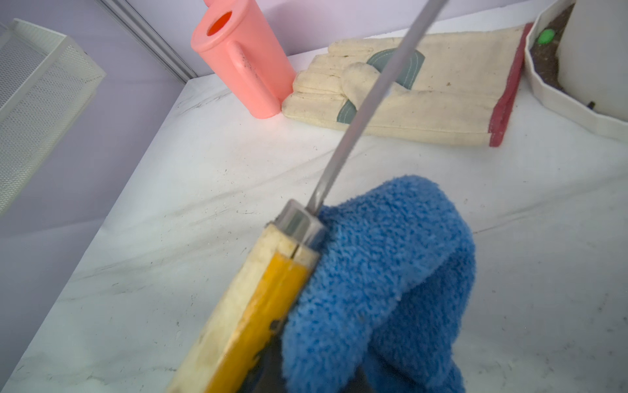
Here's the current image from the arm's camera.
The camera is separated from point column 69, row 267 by forty-five centimetres.
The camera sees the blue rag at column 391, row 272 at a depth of six centimetres.
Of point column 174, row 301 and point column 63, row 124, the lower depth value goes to point column 174, row 301.
